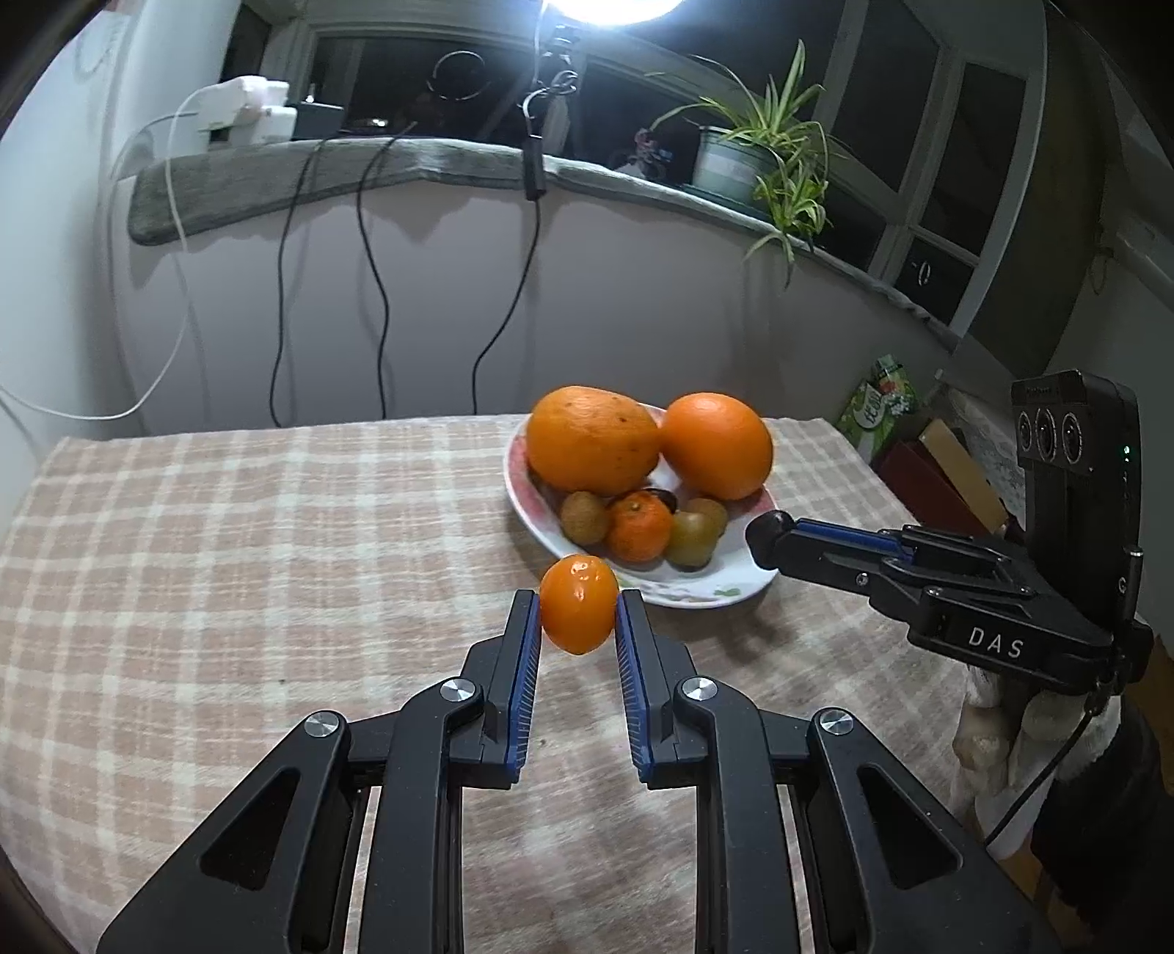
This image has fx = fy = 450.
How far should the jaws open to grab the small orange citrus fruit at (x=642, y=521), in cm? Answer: About 3.3 centimeters across.
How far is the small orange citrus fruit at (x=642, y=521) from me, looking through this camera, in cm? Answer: That's 23.1 centimeters.
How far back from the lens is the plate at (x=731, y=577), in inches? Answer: Close to 9.2 inches.
